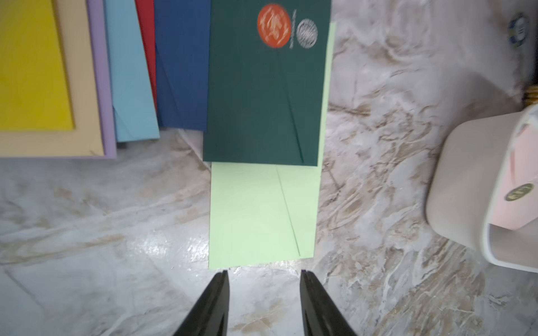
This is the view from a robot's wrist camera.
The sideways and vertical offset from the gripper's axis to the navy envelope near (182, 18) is 62 mm left and 121 mm up.
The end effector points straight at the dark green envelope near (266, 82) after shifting 0 mm right and 80 mm up.
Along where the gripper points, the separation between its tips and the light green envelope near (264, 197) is 90 mm.
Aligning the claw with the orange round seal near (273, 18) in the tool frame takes 7 mm right and 126 mm up.
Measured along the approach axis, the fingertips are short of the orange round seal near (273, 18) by 136 mm.
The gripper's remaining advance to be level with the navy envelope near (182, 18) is 112 mm.
